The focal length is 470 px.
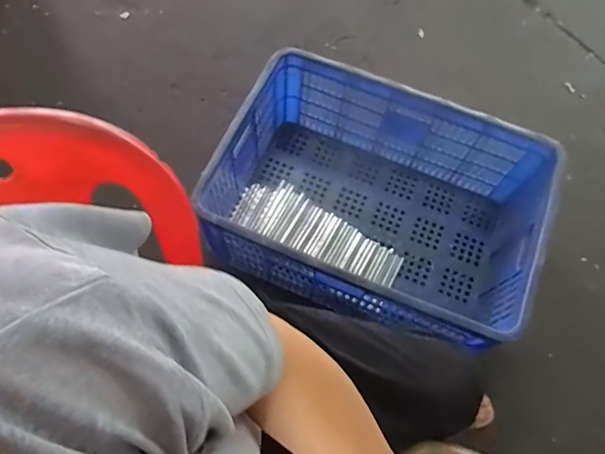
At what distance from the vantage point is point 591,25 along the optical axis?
57.61 inches

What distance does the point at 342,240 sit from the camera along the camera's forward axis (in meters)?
1.035

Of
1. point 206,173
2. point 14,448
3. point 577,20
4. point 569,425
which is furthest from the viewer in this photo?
point 577,20

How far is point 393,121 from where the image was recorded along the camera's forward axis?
102.5cm

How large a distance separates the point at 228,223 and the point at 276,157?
1.316 feet

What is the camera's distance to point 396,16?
1.399 meters

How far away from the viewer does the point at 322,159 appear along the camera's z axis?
117.3 cm

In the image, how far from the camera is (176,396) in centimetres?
19.7

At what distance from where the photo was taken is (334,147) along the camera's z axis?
119.4 centimetres

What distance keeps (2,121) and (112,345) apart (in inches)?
11.74

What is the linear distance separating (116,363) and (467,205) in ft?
3.493

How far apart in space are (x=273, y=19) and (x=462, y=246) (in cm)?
83.1

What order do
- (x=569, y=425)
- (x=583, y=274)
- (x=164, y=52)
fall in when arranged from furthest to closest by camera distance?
1. (x=164, y=52)
2. (x=583, y=274)
3. (x=569, y=425)

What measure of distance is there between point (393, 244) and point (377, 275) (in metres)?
0.102

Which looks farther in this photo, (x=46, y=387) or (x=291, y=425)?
(x=291, y=425)

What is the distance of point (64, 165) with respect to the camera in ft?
1.342

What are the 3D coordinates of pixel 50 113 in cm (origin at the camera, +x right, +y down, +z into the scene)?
(-20.8, -9.3, 37.9)

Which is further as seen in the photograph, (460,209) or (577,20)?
(577,20)

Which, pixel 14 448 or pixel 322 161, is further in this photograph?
pixel 322 161

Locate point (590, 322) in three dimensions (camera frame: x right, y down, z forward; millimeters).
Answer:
(639, 213, 1054)

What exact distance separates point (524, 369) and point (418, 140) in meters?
0.544

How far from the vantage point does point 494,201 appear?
111.6cm

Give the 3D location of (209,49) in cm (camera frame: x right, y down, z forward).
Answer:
(-26.3, -49.9, 130.8)
